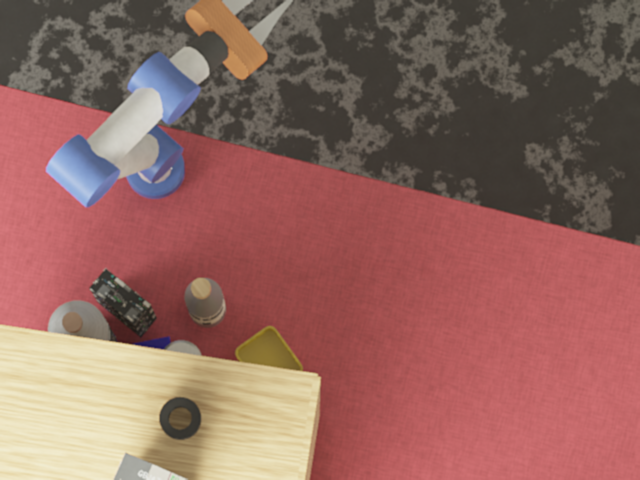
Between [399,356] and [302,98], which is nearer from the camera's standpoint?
[399,356]

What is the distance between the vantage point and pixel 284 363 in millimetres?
3799

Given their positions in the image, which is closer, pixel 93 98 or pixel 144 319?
pixel 144 319

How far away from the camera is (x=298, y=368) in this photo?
3798 mm

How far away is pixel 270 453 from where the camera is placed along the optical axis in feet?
10.62

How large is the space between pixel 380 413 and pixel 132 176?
0.56 m

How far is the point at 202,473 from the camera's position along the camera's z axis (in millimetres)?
3232

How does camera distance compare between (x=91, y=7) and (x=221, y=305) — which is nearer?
(x=221, y=305)

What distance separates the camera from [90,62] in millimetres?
4682

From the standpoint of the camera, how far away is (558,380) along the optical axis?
379.9 centimetres

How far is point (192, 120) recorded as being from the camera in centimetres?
466.2

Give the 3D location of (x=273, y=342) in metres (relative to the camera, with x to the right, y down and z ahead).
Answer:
(-0.075, 0.166, 3.805)

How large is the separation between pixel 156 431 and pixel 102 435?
75mm

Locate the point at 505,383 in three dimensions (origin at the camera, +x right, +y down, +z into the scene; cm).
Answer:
(30.0, 23.2, 379.8)

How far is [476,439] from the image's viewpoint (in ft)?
12.41

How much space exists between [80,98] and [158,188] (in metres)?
0.90

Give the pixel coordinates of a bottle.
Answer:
(205, 302)

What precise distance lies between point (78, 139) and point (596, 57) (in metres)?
1.57
